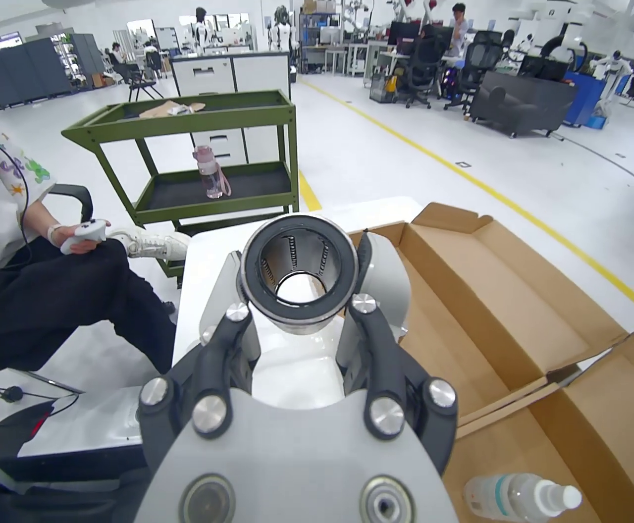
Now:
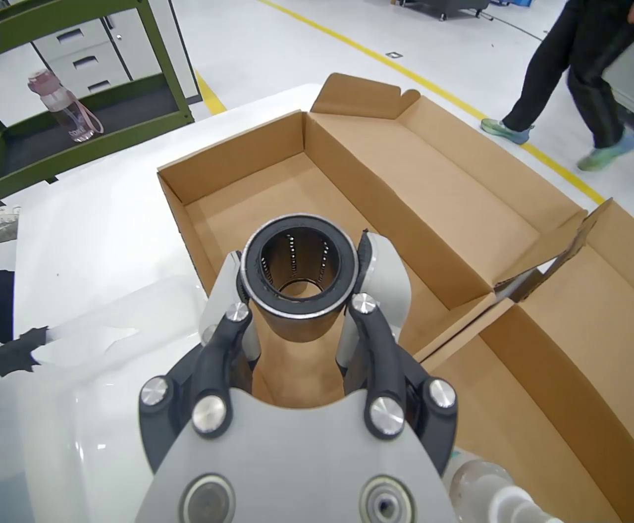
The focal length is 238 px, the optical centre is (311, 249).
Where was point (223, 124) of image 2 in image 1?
[338, 215]
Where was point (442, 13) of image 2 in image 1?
[513, 131]
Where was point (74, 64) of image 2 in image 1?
[210, 138]
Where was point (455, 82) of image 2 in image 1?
[522, 194]
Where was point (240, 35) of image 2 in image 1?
[333, 135]
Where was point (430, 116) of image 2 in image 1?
[500, 236]
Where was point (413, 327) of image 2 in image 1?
[479, 396]
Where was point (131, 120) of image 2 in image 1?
[254, 190]
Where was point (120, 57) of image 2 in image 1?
[244, 140]
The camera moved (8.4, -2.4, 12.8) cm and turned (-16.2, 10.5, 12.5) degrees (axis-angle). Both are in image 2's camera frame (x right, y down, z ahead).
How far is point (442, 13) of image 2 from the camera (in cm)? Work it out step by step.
In image 1: (513, 131)
Lens distortion: too large to triangulate
Estimated depth ≈ 221.1 cm
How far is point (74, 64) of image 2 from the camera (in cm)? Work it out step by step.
In image 1: (210, 138)
Lens distortion: too large to triangulate
Estimated depth ≈ 115.7 cm
